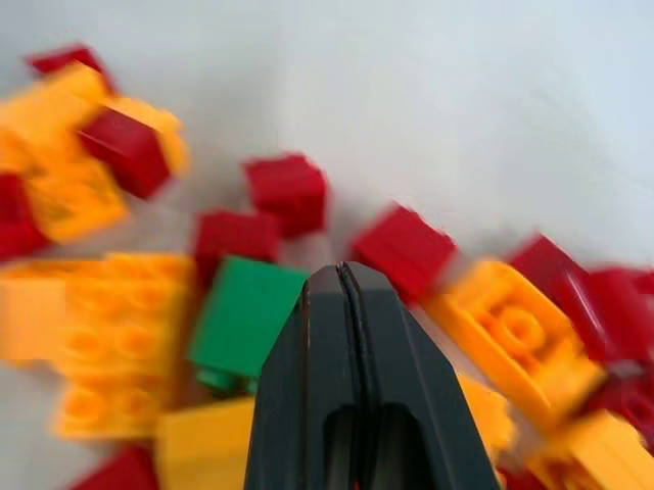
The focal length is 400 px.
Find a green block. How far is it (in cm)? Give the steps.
Location: (252, 296)
Opposite edges: (214, 386), (267, 264)
Size in pixels = sqrt((267 - 214)^2 + (386 - 264)^2) = 133 px
True size ≈ 3.9 cm
Distance from the camera = focal length * true size / size in pixels = 400 * 3.9 / 133 = 11.7 cm
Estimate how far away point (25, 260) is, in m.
0.143
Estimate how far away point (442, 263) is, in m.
0.136
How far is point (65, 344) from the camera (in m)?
0.117
